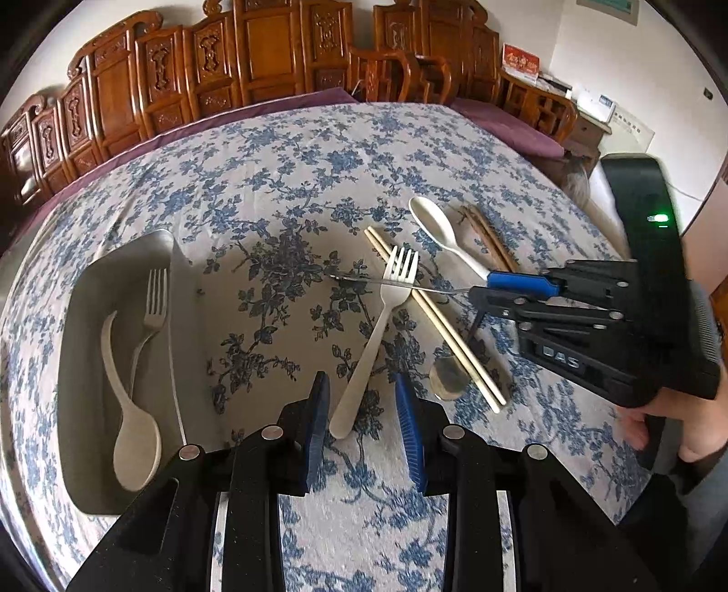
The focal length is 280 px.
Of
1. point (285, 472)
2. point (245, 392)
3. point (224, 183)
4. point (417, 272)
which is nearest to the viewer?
point (285, 472)

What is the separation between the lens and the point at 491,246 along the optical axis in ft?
0.858

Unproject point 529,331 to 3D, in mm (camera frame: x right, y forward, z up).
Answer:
(85, 125, -11)

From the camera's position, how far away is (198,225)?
26.3 centimetres

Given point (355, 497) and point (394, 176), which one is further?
point (394, 176)

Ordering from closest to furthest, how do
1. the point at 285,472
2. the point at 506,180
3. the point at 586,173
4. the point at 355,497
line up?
the point at 285,472 → the point at 355,497 → the point at 506,180 → the point at 586,173

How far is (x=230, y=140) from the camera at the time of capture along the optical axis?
38.8 cm

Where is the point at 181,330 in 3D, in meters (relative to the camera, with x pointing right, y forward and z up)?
(-0.116, 0.151, -0.013)

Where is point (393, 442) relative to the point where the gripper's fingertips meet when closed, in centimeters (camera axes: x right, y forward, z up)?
(1.9, 3.2, -4.9)

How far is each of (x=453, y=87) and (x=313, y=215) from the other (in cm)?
68.0

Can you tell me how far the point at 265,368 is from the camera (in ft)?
0.604

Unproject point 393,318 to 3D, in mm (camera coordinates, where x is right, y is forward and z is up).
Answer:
(22, 212, -6)

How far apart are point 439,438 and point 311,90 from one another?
1284 millimetres

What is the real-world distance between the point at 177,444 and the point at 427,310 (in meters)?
0.213

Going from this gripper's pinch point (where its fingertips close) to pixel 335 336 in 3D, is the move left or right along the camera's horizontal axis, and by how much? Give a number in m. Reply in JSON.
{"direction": "left", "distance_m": 0.020}

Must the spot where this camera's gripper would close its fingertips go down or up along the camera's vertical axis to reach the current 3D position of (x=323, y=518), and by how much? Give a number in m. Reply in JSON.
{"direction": "down", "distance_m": 0.090}

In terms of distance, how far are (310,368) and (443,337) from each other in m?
0.100

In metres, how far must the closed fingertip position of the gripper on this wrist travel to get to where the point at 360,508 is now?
0.085

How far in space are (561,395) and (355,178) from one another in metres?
0.319

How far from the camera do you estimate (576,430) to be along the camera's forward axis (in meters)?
0.163

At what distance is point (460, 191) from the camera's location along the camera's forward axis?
31.8cm

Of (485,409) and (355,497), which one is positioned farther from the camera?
(485,409)

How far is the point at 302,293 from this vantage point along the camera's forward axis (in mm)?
220

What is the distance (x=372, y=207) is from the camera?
28.5 cm

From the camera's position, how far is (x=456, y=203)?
0.301 meters

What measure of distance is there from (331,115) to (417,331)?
47.6cm

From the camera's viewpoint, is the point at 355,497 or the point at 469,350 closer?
the point at 355,497
